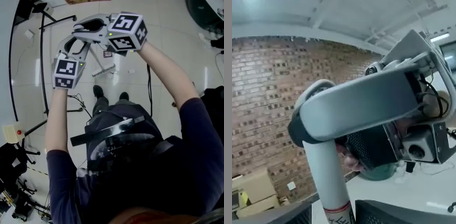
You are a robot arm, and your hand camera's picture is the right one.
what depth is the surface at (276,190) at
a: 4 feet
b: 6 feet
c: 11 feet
a
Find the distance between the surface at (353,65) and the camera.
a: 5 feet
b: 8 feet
b
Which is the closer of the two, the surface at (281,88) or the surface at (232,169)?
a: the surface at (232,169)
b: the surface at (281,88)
a
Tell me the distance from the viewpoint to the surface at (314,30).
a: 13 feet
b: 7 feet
b
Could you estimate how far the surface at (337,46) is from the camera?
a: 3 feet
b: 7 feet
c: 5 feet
b
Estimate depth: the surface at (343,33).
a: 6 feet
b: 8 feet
b
